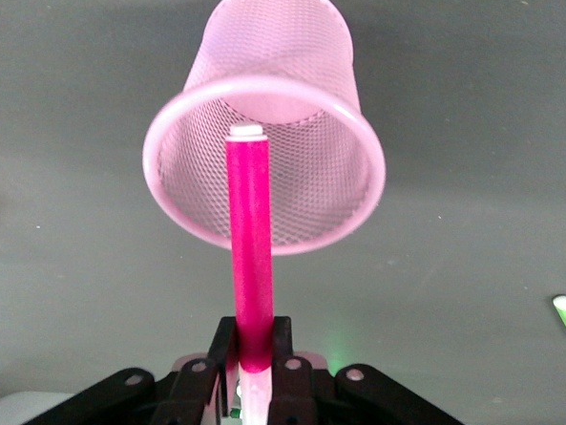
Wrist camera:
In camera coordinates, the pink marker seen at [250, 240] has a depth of 5.0 inches.
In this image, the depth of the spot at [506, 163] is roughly 9.9 inches.
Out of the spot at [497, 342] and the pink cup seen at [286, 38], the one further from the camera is the spot at [497, 342].
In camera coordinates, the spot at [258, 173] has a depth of 4.7 inches.
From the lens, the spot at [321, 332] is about 18.7 inches away.
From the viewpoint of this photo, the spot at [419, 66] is 8.0 inches away.
